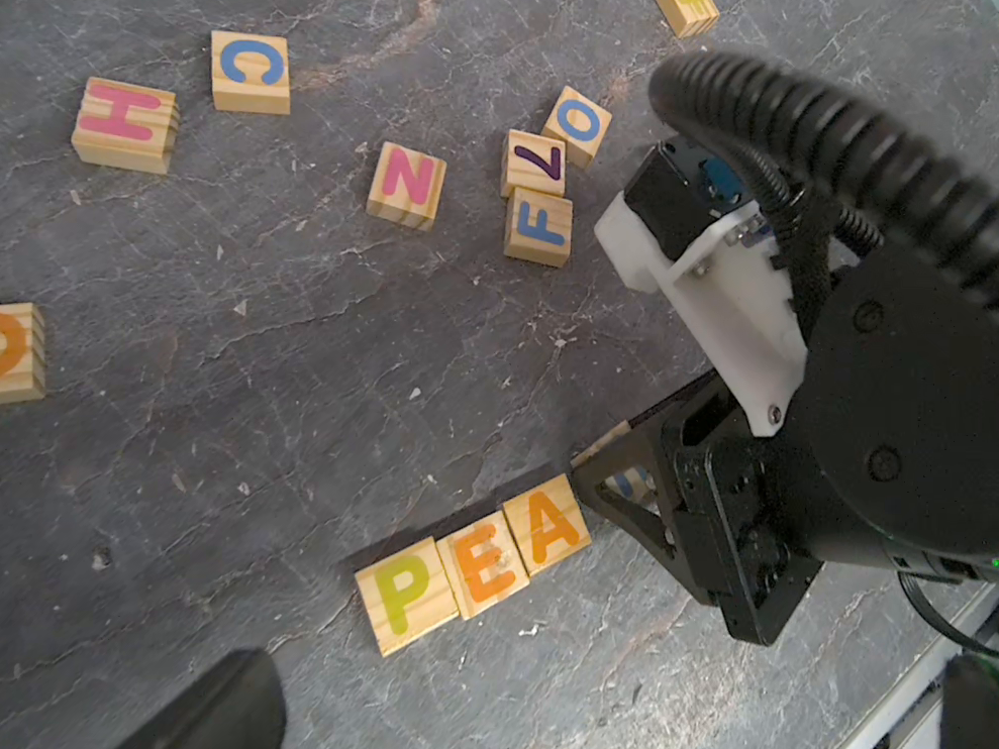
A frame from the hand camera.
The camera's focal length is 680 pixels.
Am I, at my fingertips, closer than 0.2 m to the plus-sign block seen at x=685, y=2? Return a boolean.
false
